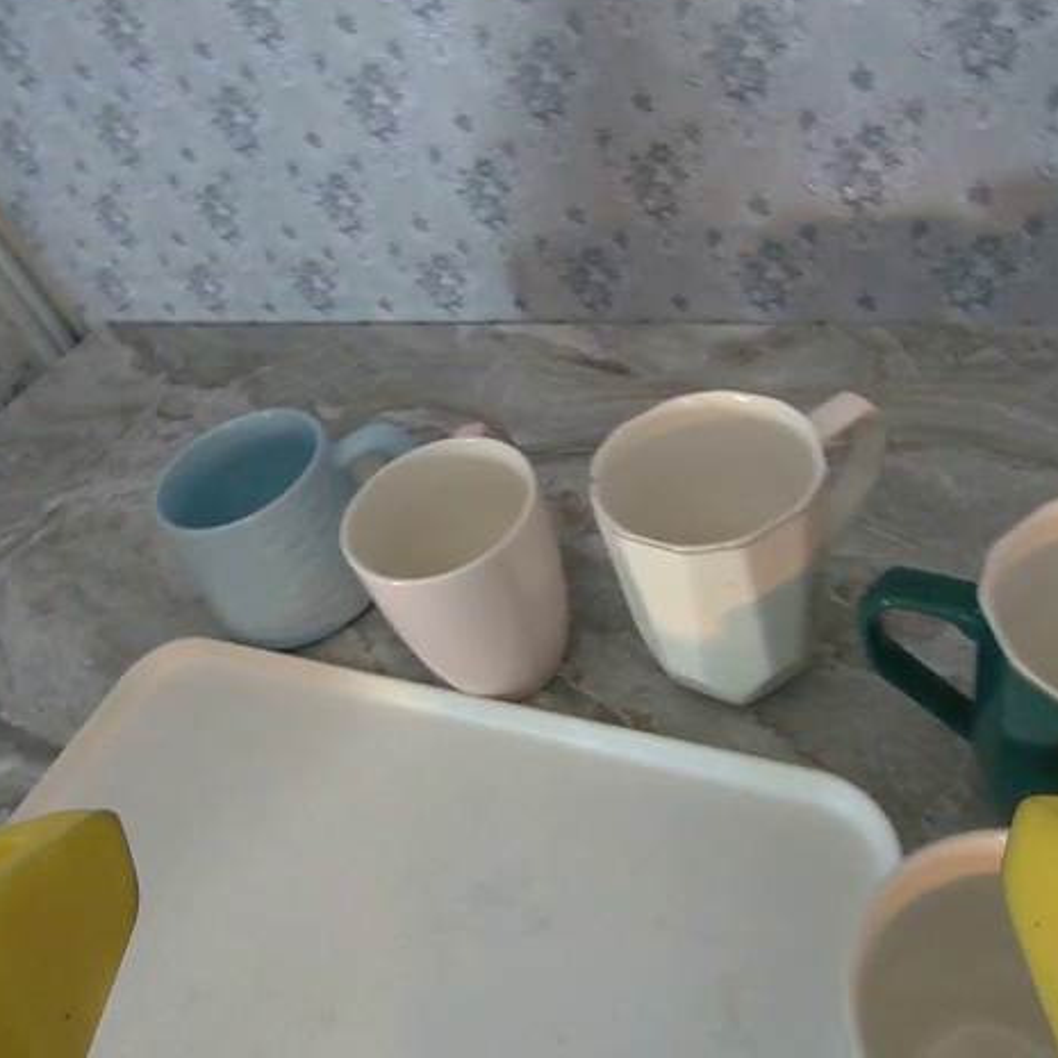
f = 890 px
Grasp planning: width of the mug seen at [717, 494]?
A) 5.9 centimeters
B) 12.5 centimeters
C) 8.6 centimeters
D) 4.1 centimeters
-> C) 8.6 centimeters
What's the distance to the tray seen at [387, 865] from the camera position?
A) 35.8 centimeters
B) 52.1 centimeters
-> A) 35.8 centimeters
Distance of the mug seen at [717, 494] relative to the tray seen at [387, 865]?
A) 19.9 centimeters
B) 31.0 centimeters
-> A) 19.9 centimeters
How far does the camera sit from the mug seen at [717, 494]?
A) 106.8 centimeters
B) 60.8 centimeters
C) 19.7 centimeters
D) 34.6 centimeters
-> D) 34.6 centimeters
